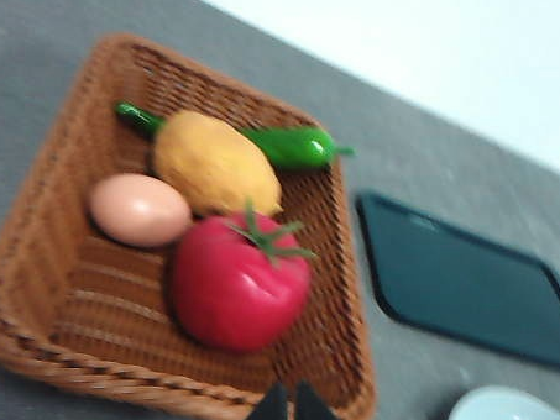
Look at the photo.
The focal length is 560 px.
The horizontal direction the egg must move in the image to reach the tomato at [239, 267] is right.
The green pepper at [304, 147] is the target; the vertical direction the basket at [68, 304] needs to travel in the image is up.
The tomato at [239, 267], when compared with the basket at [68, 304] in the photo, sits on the right.
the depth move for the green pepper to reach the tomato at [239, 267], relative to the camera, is closer
